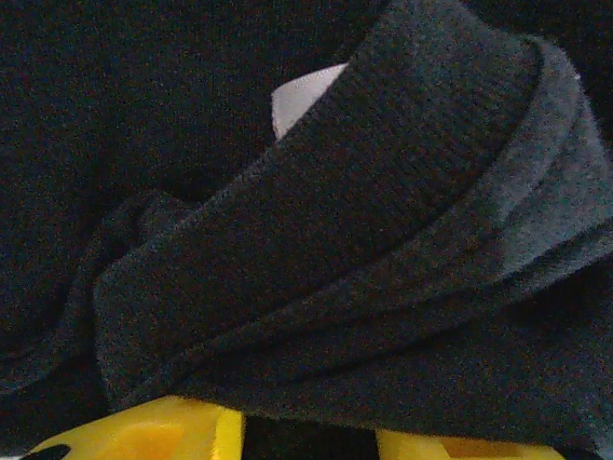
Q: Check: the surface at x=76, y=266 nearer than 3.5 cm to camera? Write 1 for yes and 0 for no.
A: 0
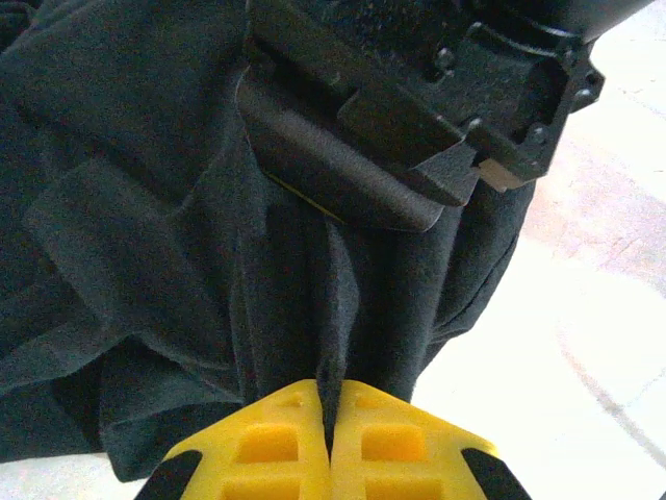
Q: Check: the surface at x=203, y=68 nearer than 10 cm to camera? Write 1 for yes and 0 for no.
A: 0
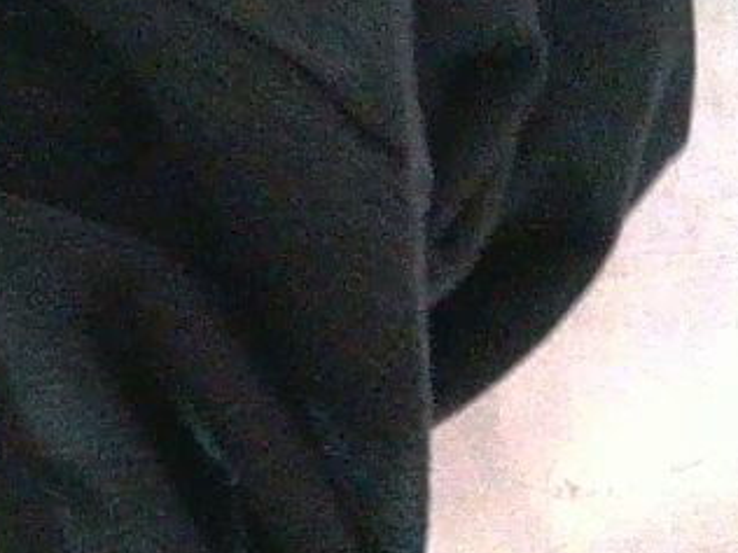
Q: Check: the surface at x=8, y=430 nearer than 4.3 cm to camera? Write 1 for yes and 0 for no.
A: 0
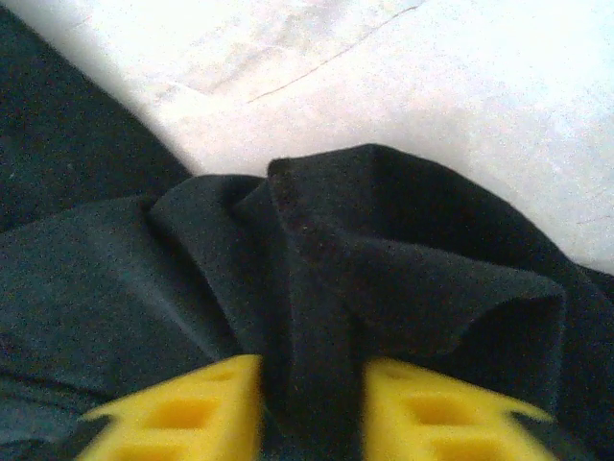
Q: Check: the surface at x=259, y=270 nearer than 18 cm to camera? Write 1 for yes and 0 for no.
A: 1
